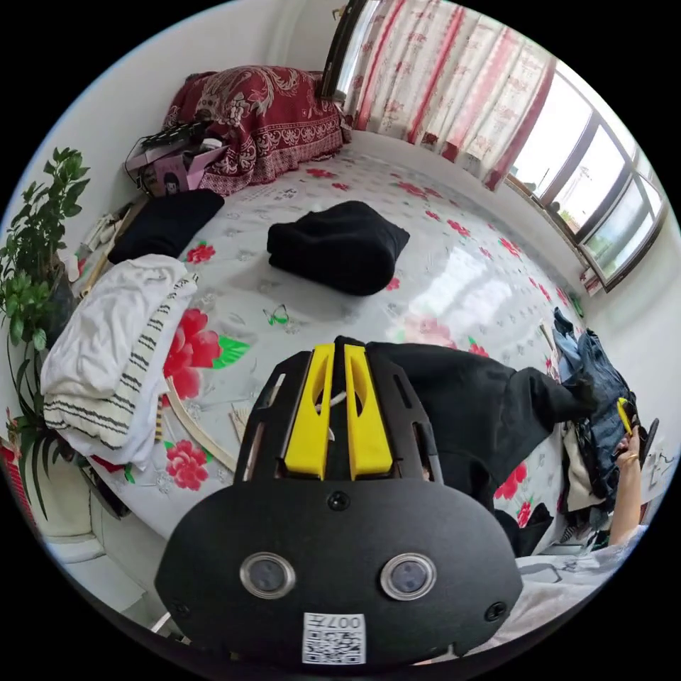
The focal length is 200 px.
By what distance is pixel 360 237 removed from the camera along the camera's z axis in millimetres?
320

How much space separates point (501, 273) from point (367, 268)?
2.519 ft

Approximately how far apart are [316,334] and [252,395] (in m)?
0.153

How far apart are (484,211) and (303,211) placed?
1.401 meters

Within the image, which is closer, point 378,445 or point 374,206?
point 378,445

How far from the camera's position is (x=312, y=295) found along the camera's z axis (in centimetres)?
39.5

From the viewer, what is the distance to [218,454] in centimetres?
23.5

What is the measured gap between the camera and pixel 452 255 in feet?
2.039

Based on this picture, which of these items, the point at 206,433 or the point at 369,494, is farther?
the point at 206,433

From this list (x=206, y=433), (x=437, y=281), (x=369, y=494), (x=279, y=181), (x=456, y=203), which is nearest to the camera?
(x=369, y=494)

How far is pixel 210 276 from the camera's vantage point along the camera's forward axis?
0.363 metres

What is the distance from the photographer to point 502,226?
1050mm

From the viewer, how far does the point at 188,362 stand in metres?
0.278

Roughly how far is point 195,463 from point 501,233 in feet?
6.020

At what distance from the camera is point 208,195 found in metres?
0.412

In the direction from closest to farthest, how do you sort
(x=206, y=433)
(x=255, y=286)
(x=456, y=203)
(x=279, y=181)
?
(x=206, y=433) → (x=255, y=286) → (x=279, y=181) → (x=456, y=203)

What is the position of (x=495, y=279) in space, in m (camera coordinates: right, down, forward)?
(0.620, -0.274, 0.642)

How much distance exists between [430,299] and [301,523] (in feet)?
1.707

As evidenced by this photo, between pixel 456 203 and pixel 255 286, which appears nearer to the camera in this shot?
pixel 255 286

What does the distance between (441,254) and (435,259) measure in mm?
63

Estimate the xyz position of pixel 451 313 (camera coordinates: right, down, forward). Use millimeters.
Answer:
(282, -85, 470)

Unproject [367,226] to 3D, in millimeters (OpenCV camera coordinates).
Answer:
(48, -239, 355)

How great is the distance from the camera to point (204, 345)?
11.79 inches
